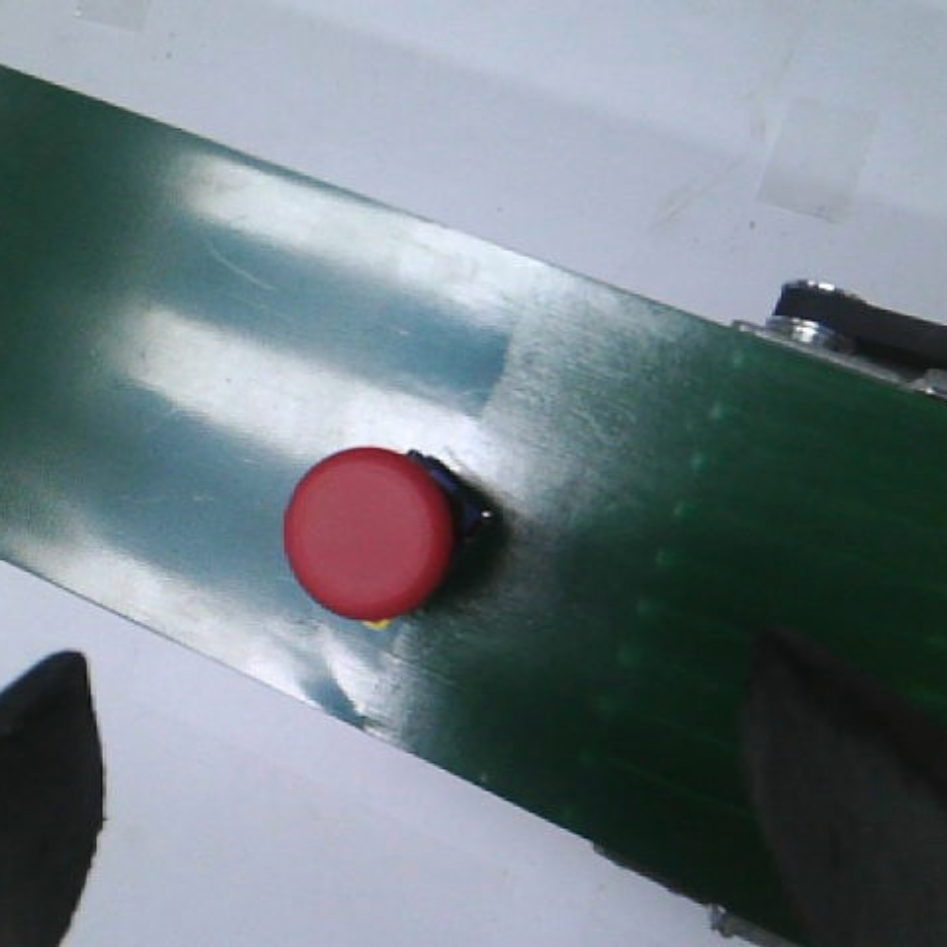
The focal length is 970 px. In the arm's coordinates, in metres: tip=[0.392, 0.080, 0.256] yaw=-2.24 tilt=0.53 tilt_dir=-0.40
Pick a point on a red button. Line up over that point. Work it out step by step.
Red button: pixel (367, 531)
Where the gripper would land: (522, 649)
Error right in the picture ≈ -0.020 m
Error up in the picture ≈ 0.027 m
Picture right, in the arm's axes = (cos(yaw), sin(yaw)) = (cos(-2.24), sin(-2.24)) = (-0.620, -0.784)
Picture up, in the arm's axes = (-sin(yaw), cos(yaw)) = (0.784, -0.620)
Move = error right * picture right + error up * picture up = -0.020 * (-0.620, -0.784) + 0.027 * (0.784, -0.620) = (0.034, -0.001) m
Goal = tip + move = (0.392, 0.080) + (0.034, -0.001) = (0.426, 0.079) m
Length of the move = sqrt(0.034^2 + (-0.001)^2) = 0.034 m
Lined up already (within 0.02 m)? 0.034 >= 0.02, so no
